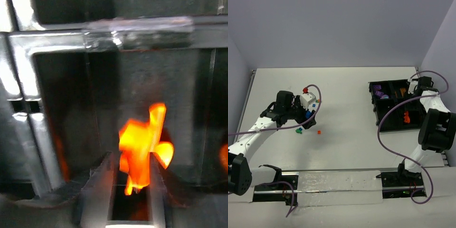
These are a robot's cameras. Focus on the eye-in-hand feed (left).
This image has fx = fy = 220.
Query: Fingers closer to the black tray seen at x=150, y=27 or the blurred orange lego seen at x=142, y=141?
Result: Checking the blurred orange lego seen at x=142, y=141 against the black tray seen at x=150, y=27, the one nearer my gripper is the blurred orange lego.
